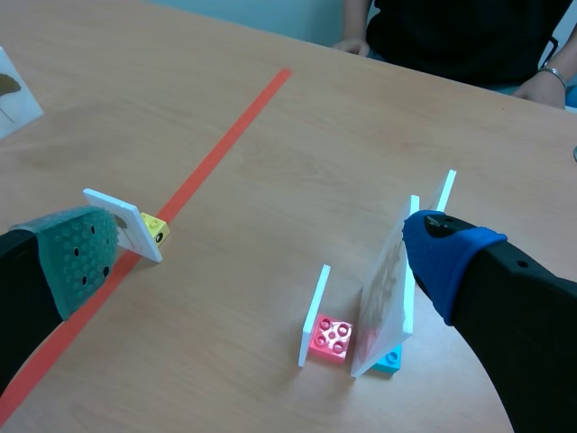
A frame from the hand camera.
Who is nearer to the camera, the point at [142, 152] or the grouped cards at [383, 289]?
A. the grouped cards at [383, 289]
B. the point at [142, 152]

A

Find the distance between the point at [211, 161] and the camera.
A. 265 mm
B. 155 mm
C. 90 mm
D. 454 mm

D

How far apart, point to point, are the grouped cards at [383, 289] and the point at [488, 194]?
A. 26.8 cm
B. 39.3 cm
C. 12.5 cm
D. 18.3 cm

A

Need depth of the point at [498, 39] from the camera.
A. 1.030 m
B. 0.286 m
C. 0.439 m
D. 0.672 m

D

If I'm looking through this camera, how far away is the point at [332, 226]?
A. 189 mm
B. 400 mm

B

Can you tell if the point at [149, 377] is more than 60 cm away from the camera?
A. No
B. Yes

A

